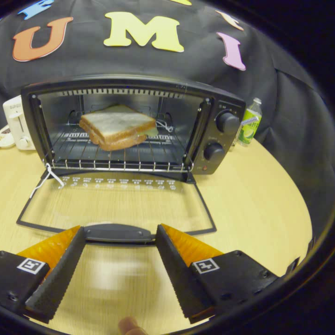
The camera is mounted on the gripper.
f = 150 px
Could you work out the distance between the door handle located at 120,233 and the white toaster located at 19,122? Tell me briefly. About 34.5 centimetres.
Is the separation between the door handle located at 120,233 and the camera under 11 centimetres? no
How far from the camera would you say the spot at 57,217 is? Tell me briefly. 16.8 centimetres.
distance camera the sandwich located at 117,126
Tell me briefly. It's about 21.8 centimetres away.
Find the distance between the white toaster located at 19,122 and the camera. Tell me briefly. I'd estimate 20.4 centimetres.
